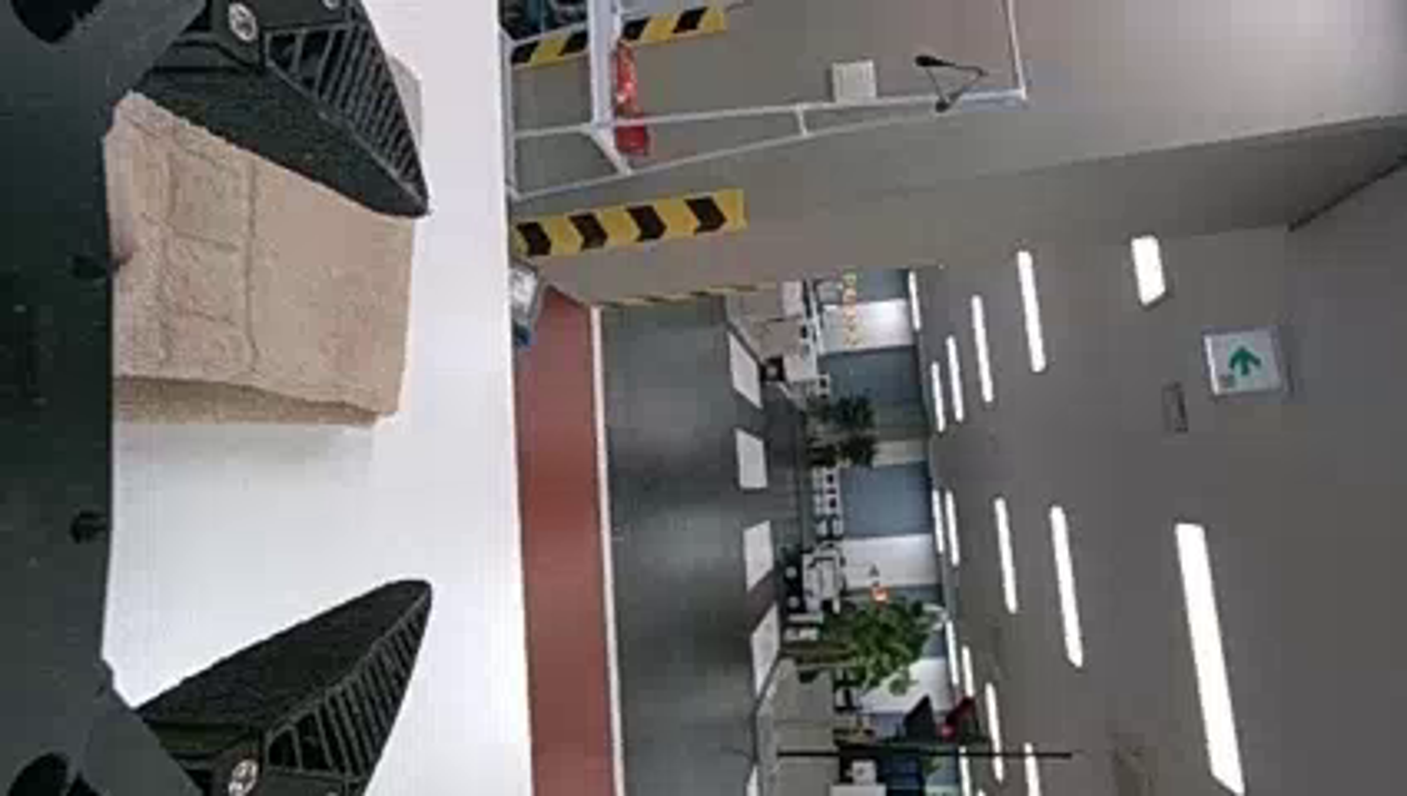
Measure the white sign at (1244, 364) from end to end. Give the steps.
Real size: about 22.3 cm
Edge pixels: (1241, 334), (1247, 393)
Size in pixels = sqrt((1247 - 1241)^2 + (393 - 334)^2) = 59 px
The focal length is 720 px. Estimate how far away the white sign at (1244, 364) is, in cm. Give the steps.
Depth = focal length * real size / size in pixels = 720 * 22.3 / 59 = 272.1 cm
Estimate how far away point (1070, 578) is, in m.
5.733
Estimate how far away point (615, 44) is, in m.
2.057
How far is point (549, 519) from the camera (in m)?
2.643
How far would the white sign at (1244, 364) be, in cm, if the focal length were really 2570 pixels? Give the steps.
Depth = focal length * real size / size in pixels = 2570 * 22.3 / 59 = 971.4 cm
